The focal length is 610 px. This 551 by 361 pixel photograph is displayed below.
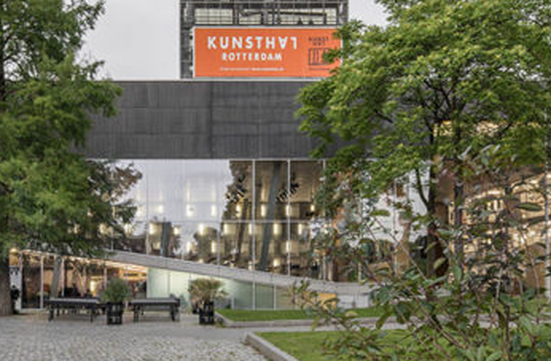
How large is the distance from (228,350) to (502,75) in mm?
14758

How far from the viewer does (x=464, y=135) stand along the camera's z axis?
24383 mm

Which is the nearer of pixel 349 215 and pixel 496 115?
pixel 349 215

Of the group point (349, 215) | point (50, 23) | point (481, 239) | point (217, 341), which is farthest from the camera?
point (50, 23)

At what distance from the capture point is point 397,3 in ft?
86.9

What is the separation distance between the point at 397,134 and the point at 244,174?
31.3 feet

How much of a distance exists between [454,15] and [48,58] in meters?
15.0

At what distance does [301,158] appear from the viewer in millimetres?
32288

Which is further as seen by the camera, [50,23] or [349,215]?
[50,23]

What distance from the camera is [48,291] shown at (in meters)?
29.6

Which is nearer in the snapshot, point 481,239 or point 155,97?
point 481,239

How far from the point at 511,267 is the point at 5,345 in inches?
555

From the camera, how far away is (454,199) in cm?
357

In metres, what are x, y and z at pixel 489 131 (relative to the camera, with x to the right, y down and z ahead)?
(8.59, -2.09, 25.87)

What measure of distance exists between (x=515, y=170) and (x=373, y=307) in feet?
3.63

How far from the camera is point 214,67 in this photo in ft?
122

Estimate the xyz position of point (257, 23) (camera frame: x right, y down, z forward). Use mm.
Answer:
(-1739, -14965, 56971)

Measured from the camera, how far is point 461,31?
76.0 ft

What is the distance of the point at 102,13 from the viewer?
23204mm

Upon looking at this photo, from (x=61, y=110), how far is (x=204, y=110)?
11.4 meters

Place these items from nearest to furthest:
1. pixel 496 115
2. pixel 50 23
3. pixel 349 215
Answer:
pixel 349 215, pixel 50 23, pixel 496 115

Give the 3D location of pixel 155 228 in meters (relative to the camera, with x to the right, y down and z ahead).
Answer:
(-6.07, 2.36, 30.73)

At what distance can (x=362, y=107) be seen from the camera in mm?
24896
